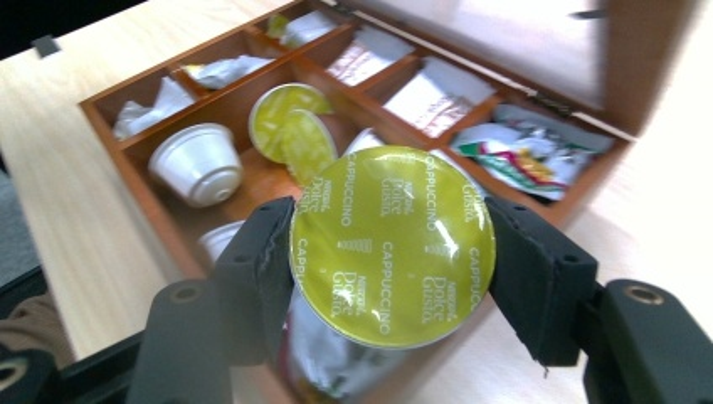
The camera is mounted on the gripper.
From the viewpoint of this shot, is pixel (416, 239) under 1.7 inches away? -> No
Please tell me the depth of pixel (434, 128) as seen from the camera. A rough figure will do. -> 8 inches
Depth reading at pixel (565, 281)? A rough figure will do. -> 3 inches
